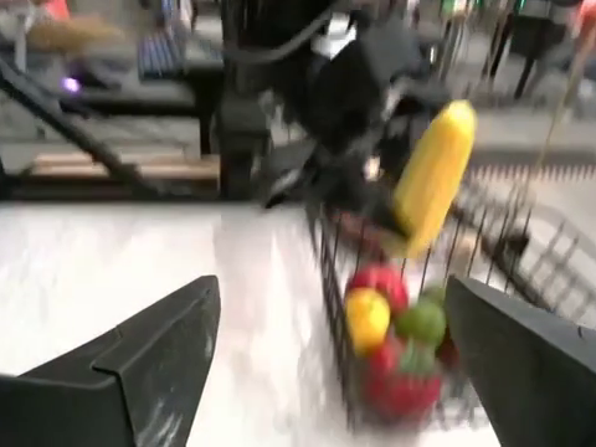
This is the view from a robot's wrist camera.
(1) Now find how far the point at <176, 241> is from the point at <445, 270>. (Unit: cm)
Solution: 37.8 centimetres.
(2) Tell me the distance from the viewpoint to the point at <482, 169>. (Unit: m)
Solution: 2.946 metres.
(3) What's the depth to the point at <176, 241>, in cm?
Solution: 56.1 centimetres.
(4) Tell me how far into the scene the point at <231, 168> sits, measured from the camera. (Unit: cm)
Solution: 63.3 centimetres.
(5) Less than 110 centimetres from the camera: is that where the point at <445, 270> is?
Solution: Yes.
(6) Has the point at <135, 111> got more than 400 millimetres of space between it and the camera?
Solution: Yes.
